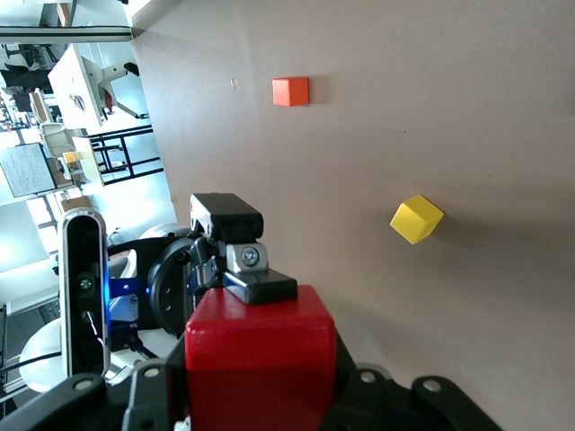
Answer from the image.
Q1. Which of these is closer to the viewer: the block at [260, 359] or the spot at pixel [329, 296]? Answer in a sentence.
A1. Of the block at [260, 359] and the spot at pixel [329, 296], the camera is closer to the block at [260, 359].

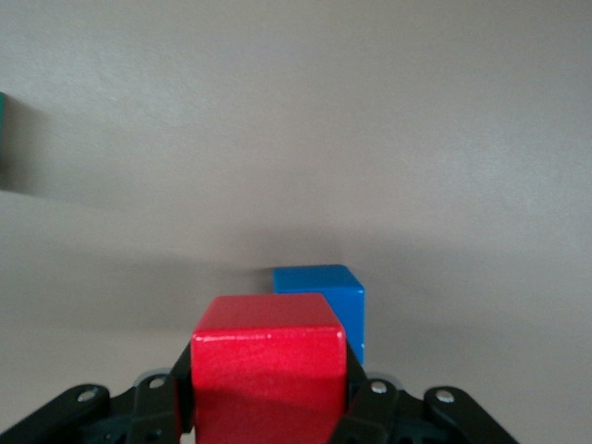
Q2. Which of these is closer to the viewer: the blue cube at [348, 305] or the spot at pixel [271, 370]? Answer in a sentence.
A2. Of the blue cube at [348, 305] and the spot at pixel [271, 370], the camera is closer to the spot at pixel [271, 370].

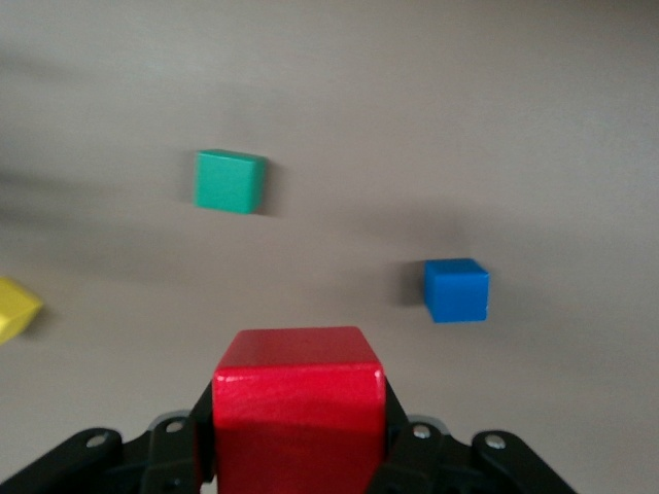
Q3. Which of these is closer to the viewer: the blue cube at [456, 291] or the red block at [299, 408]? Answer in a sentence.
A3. Of the blue cube at [456, 291] and the red block at [299, 408], the camera is closer to the red block.

